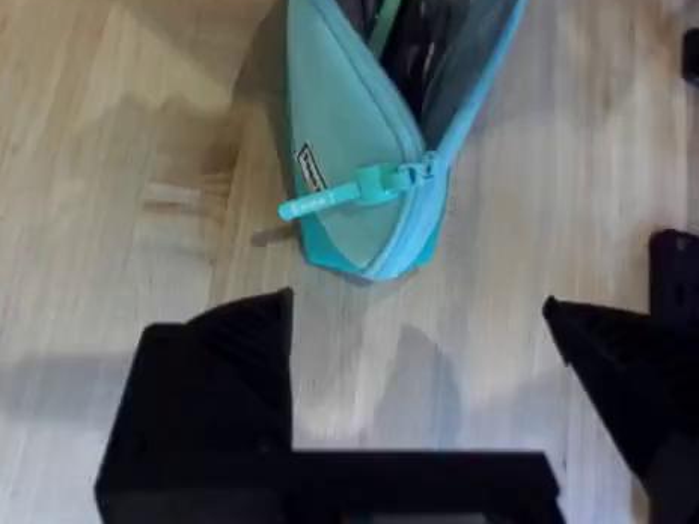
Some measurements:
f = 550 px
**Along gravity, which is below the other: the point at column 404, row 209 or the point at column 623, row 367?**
The point at column 404, row 209

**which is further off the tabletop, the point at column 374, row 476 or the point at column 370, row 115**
The point at column 374, row 476

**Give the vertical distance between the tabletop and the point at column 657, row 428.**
0.192 m

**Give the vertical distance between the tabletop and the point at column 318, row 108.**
0.061 m

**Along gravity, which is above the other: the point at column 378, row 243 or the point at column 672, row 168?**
The point at column 378, row 243

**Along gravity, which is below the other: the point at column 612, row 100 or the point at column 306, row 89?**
The point at column 612, row 100

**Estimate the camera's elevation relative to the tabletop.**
0.301 m

